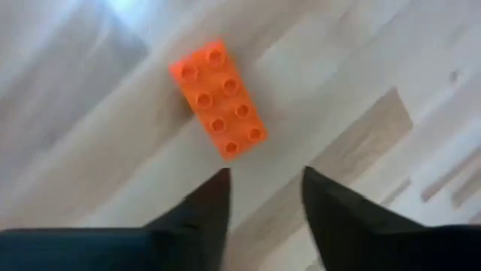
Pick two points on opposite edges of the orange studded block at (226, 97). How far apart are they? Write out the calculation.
Real size ≈ 3.0 cm
Edges: (197, 114), (244, 87)
Size in the image = √((244 - 197)² + (114 - 87)²) = 54 px
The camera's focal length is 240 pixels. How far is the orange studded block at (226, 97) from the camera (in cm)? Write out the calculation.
Distance = focal length × real size / size in the image = 240 × 3.0 / 54 = 13.3 cm
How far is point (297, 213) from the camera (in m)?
0.206
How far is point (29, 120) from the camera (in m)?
0.133
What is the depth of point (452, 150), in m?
0.228
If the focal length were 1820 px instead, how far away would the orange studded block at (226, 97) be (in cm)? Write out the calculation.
Distance = focal length × real size / size in the image = 1820 × 3.0 / 54 = 101.1 cm
